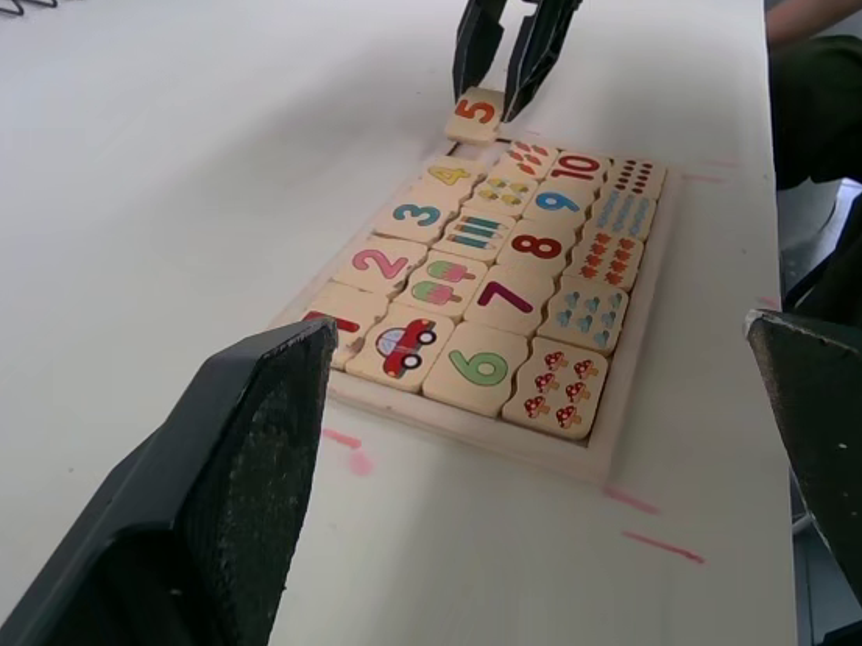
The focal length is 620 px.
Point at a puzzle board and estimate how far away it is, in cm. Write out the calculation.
Position in the image: (488, 301)
Opposite edges: (350, 245), (644, 327)
Apparent span = sqrt((644 - 350)^2 + (327 - 245)^2) = 305 px
Physical span ≈ 12.6 cm
Distance = focal length * physical span / apparent span = 620 * 12.6 / 305 = 25.6 cm
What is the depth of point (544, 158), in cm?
32.6
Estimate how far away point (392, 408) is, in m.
0.201
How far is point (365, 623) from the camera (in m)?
0.151
